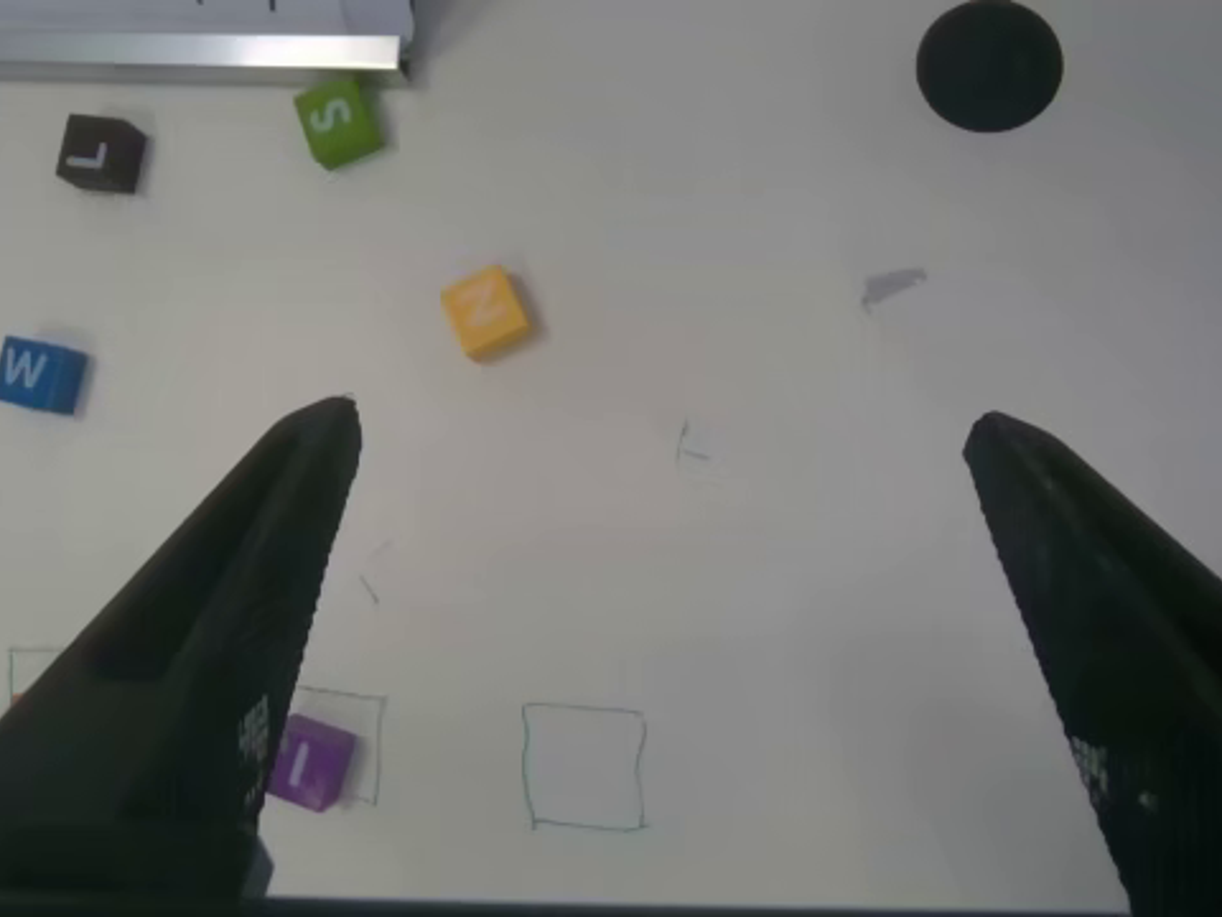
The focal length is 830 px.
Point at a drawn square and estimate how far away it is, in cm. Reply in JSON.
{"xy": [584, 739], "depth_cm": 33.5}
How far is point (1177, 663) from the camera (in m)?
0.077
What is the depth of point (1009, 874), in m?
0.314
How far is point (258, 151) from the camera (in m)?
0.375
